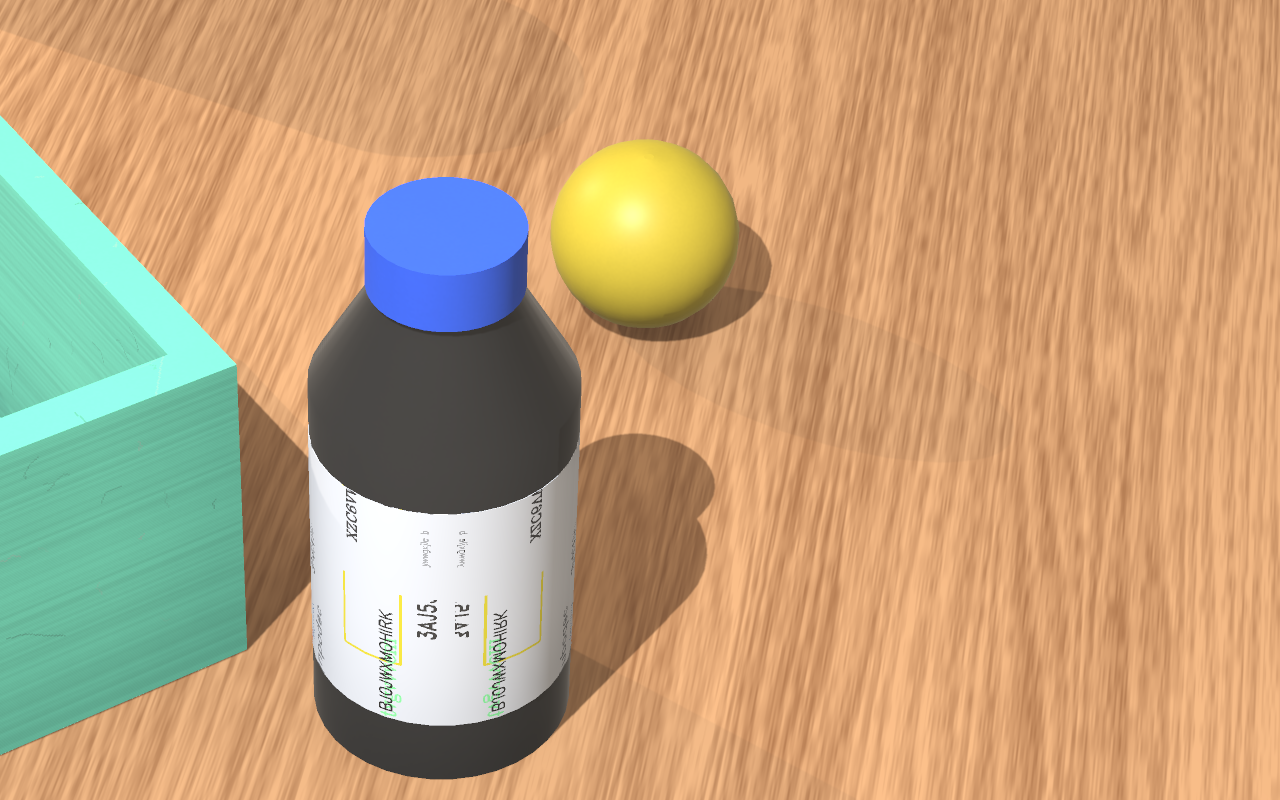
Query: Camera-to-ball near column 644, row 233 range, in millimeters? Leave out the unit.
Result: 799
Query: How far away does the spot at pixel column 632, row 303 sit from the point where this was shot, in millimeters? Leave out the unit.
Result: 807
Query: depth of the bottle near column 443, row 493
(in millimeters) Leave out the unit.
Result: 667
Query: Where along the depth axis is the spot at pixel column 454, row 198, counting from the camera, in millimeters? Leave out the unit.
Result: 667
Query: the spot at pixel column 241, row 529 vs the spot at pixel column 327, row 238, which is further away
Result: spot at pixel column 327, row 238
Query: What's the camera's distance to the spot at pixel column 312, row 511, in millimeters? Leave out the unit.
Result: 695
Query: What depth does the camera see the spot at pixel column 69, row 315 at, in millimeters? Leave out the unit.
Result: 732
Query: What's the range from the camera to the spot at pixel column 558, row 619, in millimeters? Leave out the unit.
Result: 707
